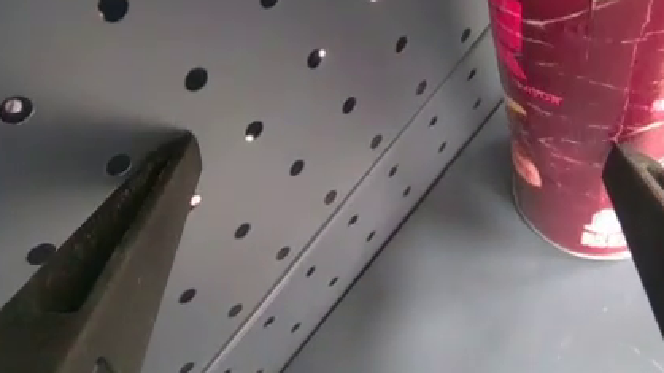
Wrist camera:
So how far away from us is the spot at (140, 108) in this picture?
10.9 cm
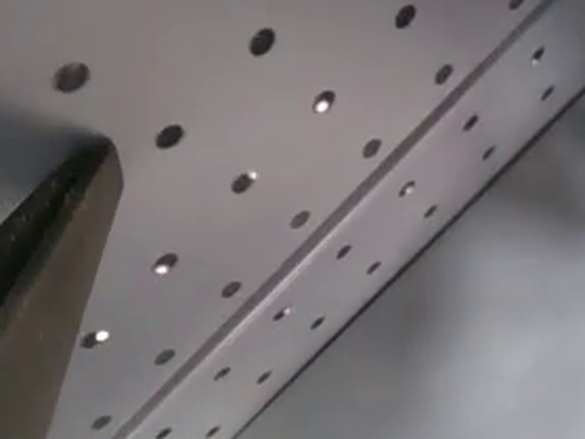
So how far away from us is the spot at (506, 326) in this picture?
20.2 cm
